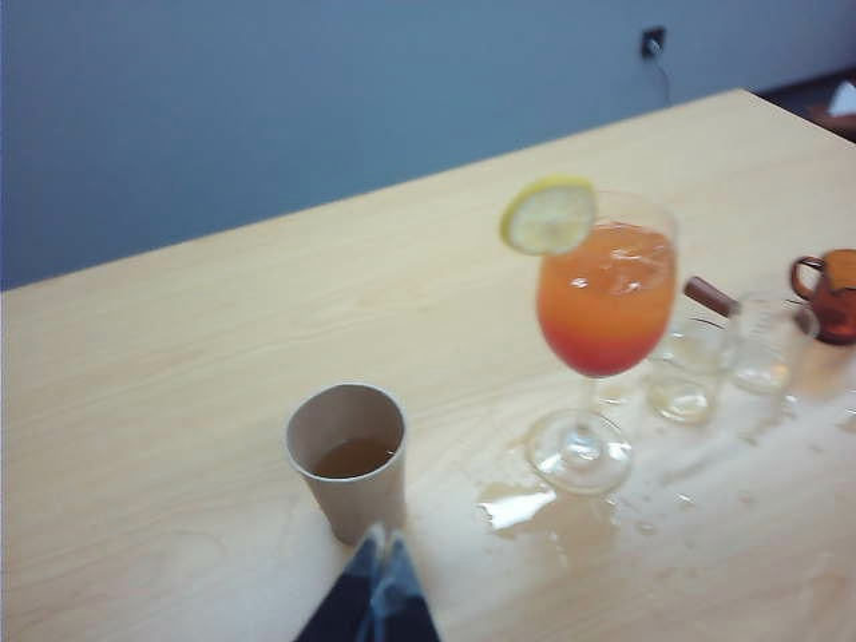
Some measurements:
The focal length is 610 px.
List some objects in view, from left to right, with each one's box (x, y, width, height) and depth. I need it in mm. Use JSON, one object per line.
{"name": "beige paper cup", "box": [285, 383, 122, 163], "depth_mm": 402}
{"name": "lemon slice", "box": [500, 175, 97, 80], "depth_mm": 315}
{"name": "orange cocktail glass", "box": [528, 193, 149, 301], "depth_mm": 316}
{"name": "black power plug", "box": [639, 25, 27, 34], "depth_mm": 2105}

